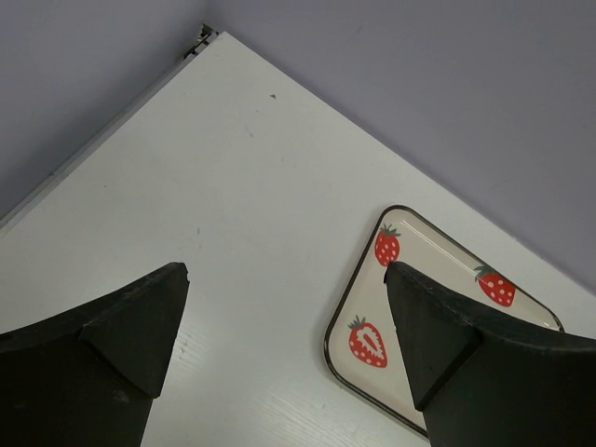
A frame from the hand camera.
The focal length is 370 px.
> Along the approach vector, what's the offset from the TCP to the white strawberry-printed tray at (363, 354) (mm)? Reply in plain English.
Looking down the gripper's axis, the fingertips are behind the white strawberry-printed tray at (363, 354) by 76 millimetres.
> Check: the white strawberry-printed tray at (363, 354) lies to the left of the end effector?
No.
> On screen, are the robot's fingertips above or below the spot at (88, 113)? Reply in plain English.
In the frame, the robot's fingertips are below the spot at (88, 113).
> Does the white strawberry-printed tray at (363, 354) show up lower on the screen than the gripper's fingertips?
Yes.
